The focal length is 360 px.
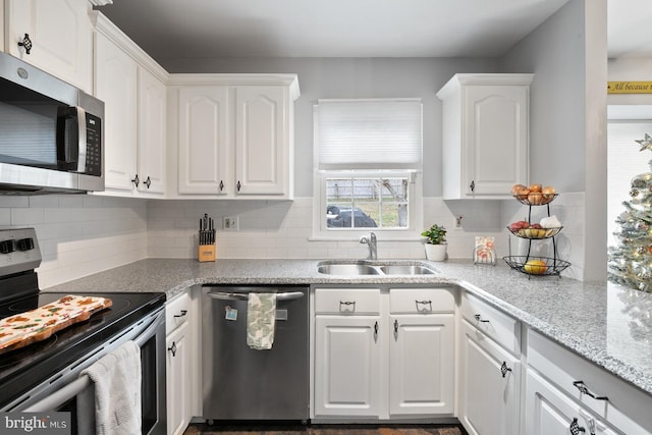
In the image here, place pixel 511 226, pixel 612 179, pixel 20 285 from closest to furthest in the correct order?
pixel 20 285 → pixel 511 226 → pixel 612 179

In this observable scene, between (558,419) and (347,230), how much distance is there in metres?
1.91

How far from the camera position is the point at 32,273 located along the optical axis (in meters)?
1.65

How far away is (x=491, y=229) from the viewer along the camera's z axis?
2883 mm

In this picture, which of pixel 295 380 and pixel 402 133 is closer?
pixel 295 380

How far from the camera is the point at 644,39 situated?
292 cm

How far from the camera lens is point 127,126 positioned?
2018 millimetres

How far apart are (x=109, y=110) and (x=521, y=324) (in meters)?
2.19

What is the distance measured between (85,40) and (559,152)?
2.60m

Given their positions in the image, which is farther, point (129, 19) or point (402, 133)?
point (402, 133)

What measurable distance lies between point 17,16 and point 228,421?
2239 millimetres

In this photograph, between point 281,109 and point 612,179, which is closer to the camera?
point 281,109

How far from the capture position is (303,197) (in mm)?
2910

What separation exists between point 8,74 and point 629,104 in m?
4.55

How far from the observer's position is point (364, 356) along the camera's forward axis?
2172 mm

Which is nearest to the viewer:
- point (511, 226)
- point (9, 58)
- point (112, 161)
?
point (9, 58)

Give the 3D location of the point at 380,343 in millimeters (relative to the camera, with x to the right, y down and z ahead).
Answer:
(330, 764, 2172)

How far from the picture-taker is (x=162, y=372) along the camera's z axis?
1702 millimetres

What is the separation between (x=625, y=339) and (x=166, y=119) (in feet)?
8.84

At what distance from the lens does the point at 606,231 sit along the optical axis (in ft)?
6.47

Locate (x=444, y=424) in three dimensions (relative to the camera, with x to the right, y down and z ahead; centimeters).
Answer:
(74, 129, 224)

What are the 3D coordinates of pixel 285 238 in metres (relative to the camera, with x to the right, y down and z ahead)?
(-0.32, 0.17, 2.89)

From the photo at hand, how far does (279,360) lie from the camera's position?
2.14 m
